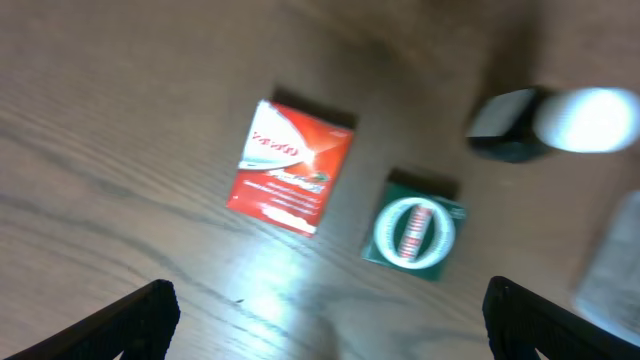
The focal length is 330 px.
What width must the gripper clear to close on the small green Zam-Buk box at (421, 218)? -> roughly 6.1 centimetres
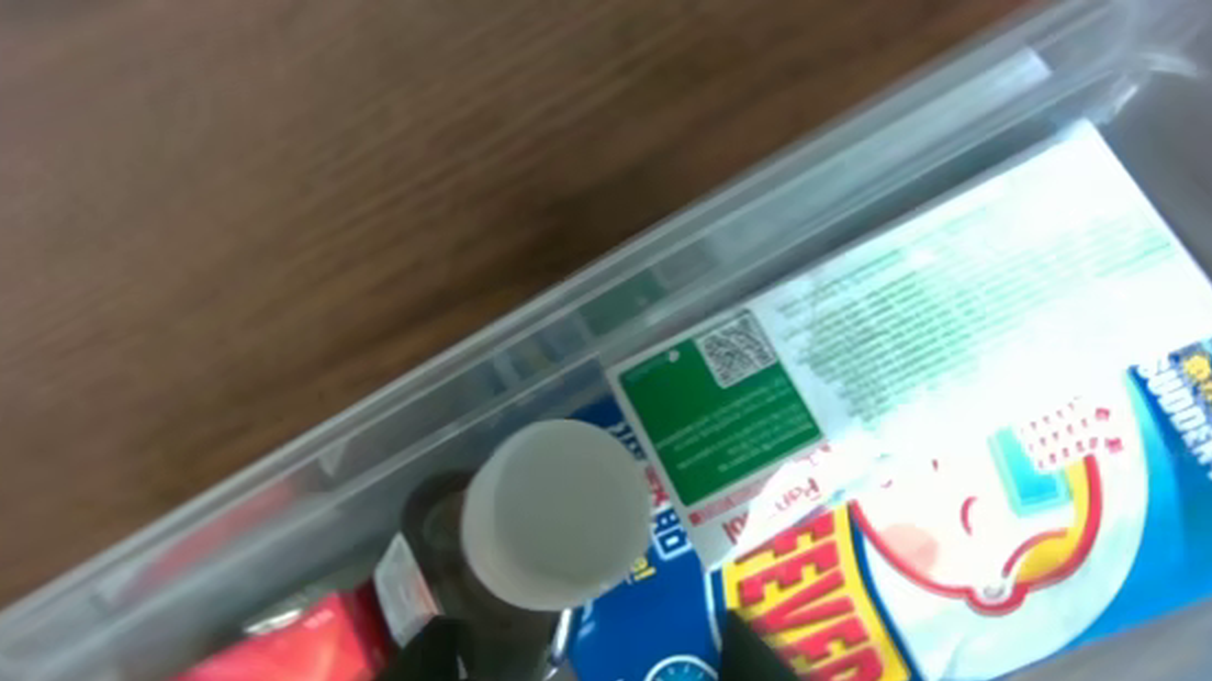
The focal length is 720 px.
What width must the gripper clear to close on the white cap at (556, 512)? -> roughly 3.2 centimetres
